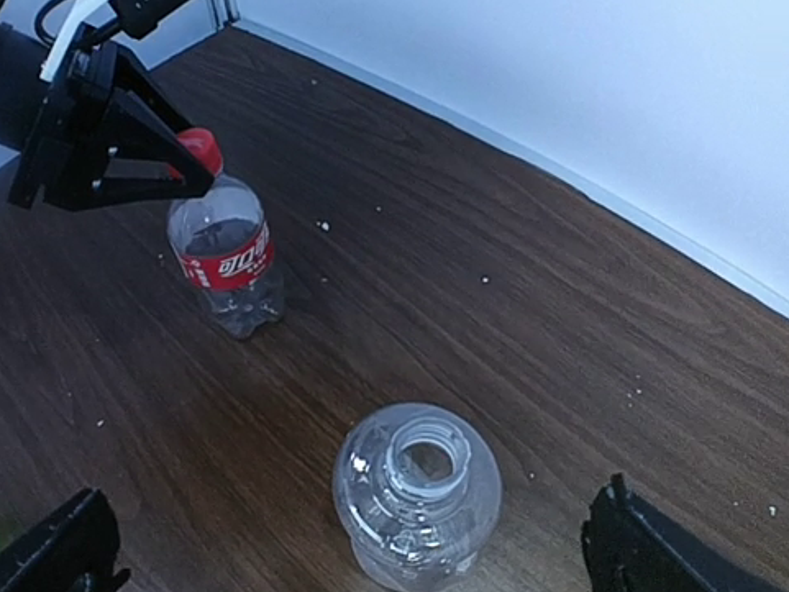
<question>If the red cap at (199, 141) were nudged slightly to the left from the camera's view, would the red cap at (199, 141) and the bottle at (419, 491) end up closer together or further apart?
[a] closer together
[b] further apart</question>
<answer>[b] further apart</answer>
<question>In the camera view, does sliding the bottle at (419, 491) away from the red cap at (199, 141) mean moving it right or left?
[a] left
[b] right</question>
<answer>[b] right</answer>
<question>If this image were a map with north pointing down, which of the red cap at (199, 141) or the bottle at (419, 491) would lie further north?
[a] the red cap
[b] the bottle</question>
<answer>[b] the bottle</answer>
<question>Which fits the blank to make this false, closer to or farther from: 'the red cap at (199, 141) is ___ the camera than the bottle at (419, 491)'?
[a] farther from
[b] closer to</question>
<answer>[b] closer to</answer>
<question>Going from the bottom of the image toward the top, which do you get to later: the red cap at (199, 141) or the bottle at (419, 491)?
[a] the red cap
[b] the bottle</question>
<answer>[a] the red cap</answer>
